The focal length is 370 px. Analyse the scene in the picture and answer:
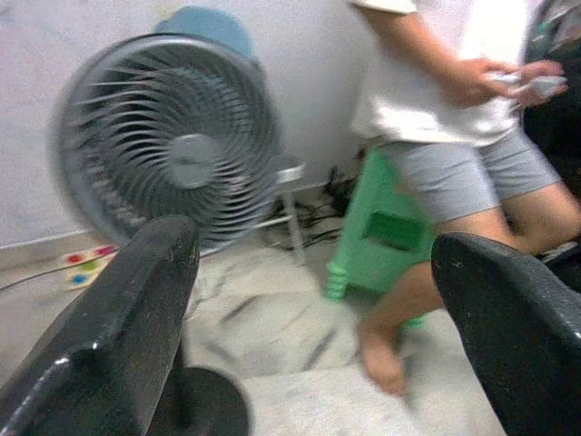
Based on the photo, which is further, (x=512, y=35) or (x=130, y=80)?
(x=512, y=35)

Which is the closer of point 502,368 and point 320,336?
point 502,368

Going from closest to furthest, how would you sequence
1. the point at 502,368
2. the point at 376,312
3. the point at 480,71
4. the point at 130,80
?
the point at 502,368 < the point at 130,80 < the point at 480,71 < the point at 376,312

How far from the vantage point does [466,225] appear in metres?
0.800

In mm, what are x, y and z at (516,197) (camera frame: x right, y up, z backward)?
(562, 57, -932)

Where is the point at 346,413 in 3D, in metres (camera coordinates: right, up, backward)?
(0.123, -0.466, -0.887)

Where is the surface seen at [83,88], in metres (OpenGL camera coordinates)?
(-0.205, 0.127, -0.354)

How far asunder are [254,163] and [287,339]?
0.709 meters

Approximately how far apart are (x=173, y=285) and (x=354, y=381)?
989mm

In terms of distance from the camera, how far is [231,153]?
460 millimetres

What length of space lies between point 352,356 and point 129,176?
0.834 m

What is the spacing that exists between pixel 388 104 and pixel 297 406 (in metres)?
0.763

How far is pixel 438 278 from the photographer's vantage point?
0.101 meters

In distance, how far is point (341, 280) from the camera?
116.9cm

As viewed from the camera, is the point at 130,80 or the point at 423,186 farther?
the point at 423,186

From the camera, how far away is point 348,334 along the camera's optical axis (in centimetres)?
109.9

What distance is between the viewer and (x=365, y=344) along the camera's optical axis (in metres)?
1.028

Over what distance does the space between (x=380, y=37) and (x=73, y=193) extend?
75.0cm

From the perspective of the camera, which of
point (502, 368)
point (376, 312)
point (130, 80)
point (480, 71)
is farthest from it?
point (376, 312)

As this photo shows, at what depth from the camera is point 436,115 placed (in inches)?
33.92

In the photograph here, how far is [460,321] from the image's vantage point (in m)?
0.090

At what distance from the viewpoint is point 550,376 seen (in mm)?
61

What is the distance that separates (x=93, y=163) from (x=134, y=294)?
374 mm
